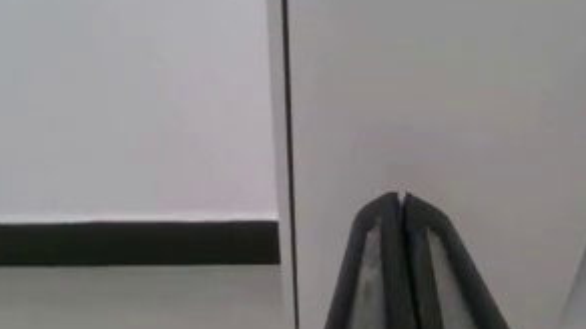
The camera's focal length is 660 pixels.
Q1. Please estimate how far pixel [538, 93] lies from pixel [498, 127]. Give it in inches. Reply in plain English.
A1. A string stretched from pixel [538, 93] to pixel [498, 127] would measure 1.3in.

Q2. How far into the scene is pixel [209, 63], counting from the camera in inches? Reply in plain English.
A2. In camera coordinates, pixel [209, 63] has a depth of 26.9in.

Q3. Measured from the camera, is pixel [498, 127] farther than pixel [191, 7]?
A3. no

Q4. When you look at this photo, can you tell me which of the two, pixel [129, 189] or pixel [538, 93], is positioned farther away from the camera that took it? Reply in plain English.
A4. Ranking pixel [129, 189] and pixel [538, 93] by depth, the farther comes out as pixel [129, 189].

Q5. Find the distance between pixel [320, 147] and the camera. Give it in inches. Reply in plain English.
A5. From where the picture was taken, pixel [320, 147] is about 16.6in away.

